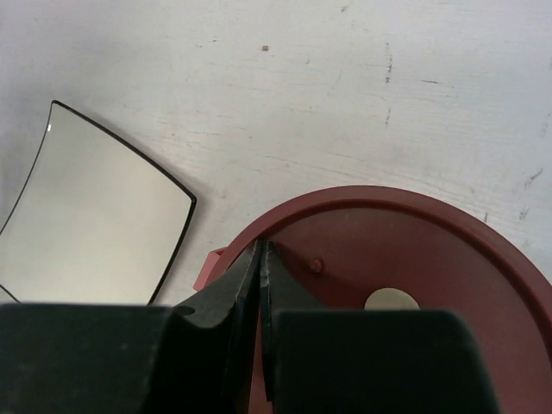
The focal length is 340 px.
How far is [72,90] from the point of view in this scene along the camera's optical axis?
1.253 ft

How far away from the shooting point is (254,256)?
0.121m

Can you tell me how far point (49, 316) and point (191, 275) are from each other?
288 millimetres

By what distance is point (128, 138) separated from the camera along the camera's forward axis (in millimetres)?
349

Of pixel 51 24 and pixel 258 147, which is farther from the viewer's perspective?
pixel 51 24

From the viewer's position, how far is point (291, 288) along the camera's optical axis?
0.091m

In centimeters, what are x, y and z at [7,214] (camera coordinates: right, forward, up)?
(-32.7, 40.6, -0.3)

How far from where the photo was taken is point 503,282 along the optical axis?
0.383 feet

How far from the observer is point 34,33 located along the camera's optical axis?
1.347 ft

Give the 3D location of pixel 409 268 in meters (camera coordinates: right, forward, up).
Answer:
(0.050, 0.126, -0.021)

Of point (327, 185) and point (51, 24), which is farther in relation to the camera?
point (51, 24)

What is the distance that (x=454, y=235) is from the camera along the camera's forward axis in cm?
12.2

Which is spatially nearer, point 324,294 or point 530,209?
point 324,294

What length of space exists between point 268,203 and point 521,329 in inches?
8.04

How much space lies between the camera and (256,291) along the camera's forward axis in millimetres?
89

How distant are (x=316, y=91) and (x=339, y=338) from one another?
0.276m

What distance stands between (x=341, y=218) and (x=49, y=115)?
367 mm

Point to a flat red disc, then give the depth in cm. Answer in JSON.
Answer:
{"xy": [414, 259], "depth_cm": 12.5}
